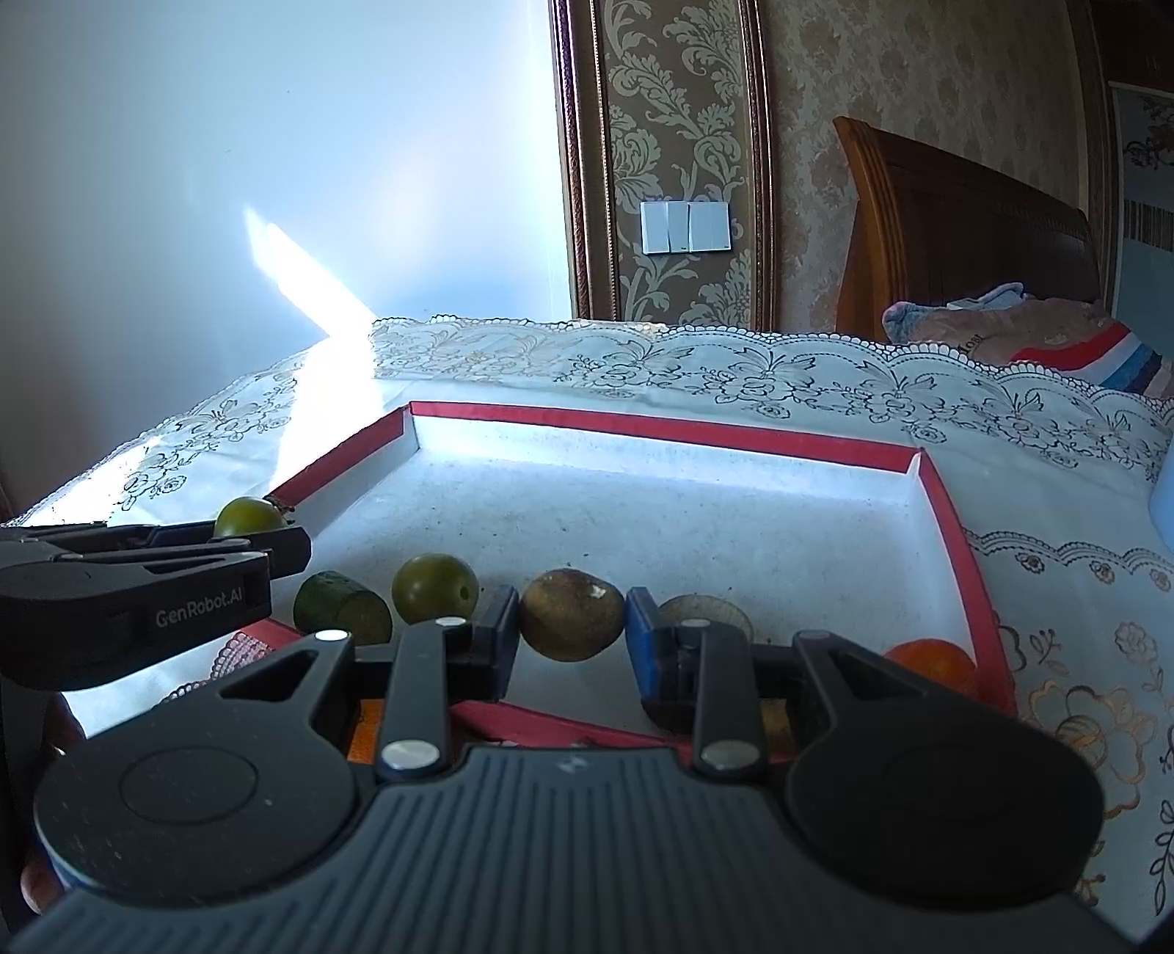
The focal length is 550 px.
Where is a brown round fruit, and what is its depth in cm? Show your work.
Position in the image: (569, 614)
Endpoints: (571, 569), (571, 661)
Size in pixels = 661 - 569 = 92 px
Real size: about 2.3 cm
Distance from the camera = focal length * real size / size in pixels = 550 * 2.3 / 92 = 13.8 cm
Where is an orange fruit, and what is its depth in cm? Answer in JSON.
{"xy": [939, 660], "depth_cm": 13.4}
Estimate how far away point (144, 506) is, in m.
0.317
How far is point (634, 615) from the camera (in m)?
0.122
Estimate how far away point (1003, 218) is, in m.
1.097
